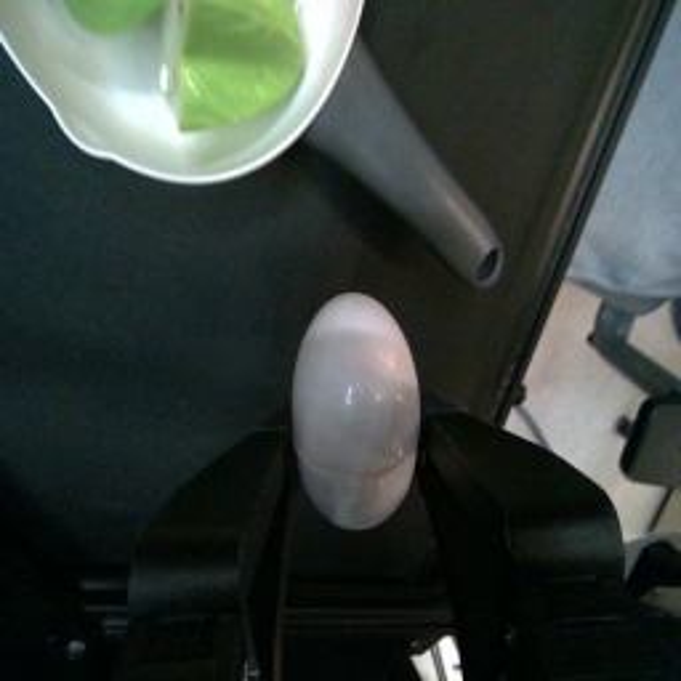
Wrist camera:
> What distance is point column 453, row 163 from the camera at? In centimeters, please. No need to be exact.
24 cm
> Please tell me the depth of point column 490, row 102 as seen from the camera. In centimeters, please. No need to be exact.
23 cm
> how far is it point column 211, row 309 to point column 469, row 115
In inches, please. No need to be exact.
7 in
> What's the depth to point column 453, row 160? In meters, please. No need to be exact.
0.24 m
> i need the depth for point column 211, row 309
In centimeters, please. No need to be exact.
24 cm
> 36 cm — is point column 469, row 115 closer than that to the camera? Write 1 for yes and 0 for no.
1
